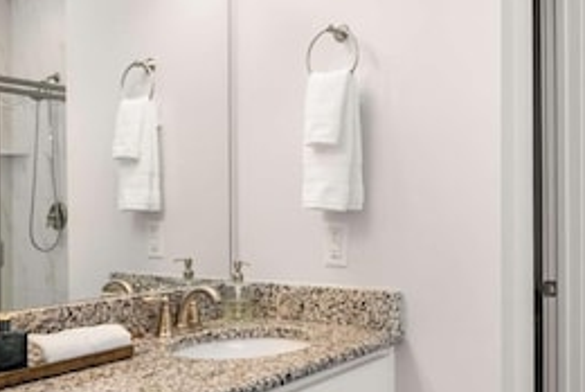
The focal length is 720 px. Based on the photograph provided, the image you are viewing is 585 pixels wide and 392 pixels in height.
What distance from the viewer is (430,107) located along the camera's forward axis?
73.6 inches

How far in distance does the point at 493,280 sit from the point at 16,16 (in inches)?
51.3

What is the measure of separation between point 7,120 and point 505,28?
4.00ft

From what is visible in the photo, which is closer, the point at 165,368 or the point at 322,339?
the point at 165,368

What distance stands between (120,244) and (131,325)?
226mm

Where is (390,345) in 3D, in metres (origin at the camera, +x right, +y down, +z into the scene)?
(0.26, 0.39, 1.89)

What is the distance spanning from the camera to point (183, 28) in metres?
2.18

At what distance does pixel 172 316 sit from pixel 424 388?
71 centimetres

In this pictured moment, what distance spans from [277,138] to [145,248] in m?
0.51

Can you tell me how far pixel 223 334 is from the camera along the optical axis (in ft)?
6.36

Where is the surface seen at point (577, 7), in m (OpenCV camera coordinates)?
(0.99, -0.65, 2.48)

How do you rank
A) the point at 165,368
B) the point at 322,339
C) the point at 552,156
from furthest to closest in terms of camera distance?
the point at 552,156 > the point at 322,339 > the point at 165,368

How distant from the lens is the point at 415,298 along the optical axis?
191 cm

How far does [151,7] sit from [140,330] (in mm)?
917

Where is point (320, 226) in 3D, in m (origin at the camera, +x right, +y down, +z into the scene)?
(0.08, 0.09, 2.09)

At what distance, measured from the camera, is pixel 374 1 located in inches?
77.5

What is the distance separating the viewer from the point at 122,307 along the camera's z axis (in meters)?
1.91

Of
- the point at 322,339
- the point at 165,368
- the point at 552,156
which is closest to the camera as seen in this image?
the point at 165,368

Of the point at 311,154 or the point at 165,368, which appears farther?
the point at 311,154

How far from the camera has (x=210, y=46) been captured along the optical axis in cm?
222

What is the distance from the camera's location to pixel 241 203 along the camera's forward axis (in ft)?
7.37

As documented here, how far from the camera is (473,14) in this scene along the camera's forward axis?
5.89ft

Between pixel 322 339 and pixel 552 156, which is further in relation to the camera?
pixel 552 156
